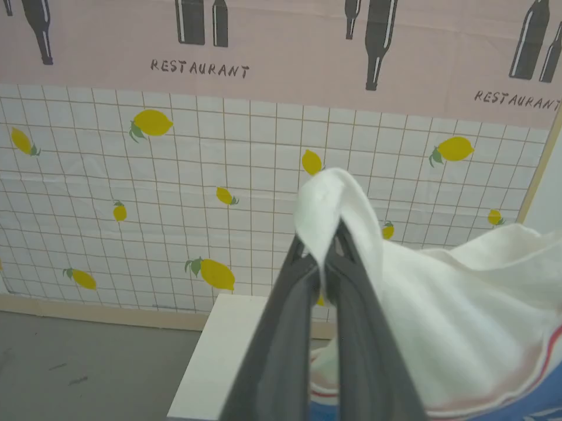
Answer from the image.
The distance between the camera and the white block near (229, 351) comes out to 56.7 cm.
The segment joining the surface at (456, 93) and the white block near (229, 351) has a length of 62.7 cm.
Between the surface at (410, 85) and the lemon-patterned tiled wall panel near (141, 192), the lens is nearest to the surface at (410, 85).
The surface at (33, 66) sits 51.1 cm from the camera.
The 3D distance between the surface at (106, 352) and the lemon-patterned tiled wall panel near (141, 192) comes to 41.1 cm.
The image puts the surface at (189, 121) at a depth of 52.9 cm.
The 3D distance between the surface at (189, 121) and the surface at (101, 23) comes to 19.9 cm.
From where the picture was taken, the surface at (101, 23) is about 47.0 cm away.
